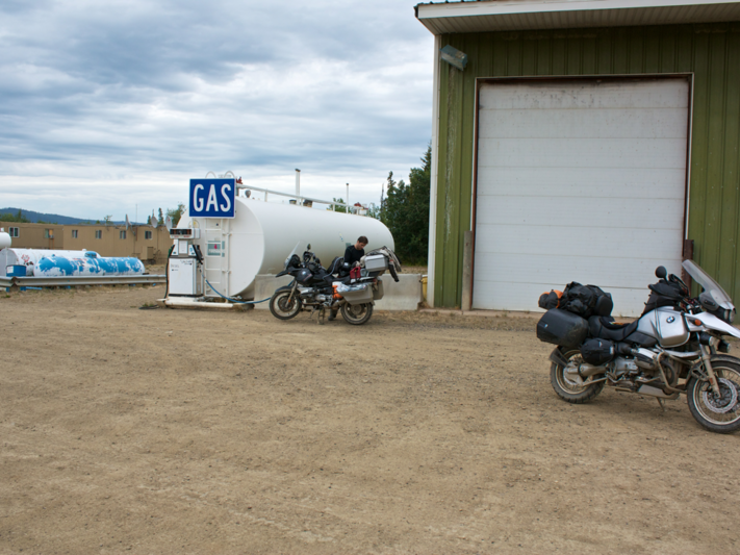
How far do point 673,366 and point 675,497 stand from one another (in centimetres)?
173

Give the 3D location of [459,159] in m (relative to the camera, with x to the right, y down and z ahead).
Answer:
(1.84, -2.42, 12.45)

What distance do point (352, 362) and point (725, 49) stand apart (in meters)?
9.53

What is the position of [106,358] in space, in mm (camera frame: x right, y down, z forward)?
(-3172, 979, 7391)

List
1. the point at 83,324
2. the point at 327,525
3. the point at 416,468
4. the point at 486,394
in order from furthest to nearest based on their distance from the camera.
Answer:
the point at 83,324 → the point at 486,394 → the point at 416,468 → the point at 327,525

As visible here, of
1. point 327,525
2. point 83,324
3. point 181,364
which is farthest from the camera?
point 83,324

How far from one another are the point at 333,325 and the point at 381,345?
224 cm

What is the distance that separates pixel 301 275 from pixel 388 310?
2.22 m

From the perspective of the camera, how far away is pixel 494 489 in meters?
3.69

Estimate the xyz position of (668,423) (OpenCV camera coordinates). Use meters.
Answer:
(2.52, 1.23, 5.07)

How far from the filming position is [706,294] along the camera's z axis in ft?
16.0

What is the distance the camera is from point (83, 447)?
4357mm

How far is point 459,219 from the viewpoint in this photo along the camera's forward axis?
12.4 metres

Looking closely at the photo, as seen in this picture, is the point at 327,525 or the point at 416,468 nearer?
the point at 327,525

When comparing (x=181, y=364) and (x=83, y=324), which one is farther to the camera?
(x=83, y=324)

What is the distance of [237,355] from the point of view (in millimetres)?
7733

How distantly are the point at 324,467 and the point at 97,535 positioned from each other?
142cm

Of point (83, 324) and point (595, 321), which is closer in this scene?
point (595, 321)

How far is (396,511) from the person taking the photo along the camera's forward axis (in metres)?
3.40

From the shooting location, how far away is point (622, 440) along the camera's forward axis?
460cm

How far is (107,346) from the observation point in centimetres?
819

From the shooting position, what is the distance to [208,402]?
5.56 meters

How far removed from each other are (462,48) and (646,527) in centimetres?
1096
